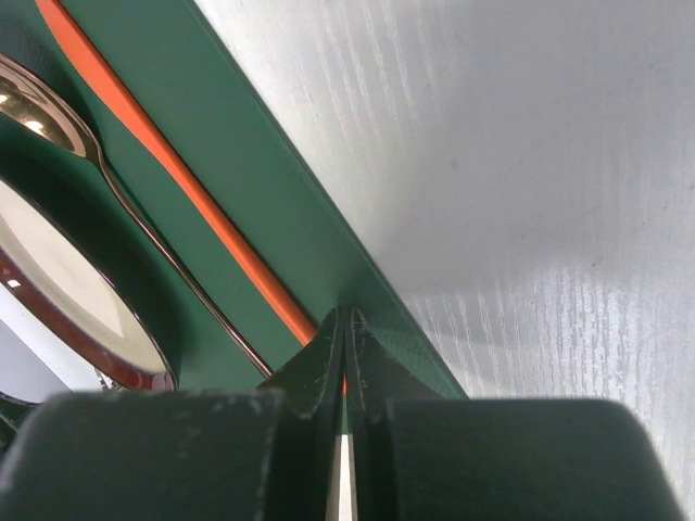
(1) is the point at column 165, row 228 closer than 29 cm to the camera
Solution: yes
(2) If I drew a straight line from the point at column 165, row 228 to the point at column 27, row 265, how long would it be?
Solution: About 196 mm.
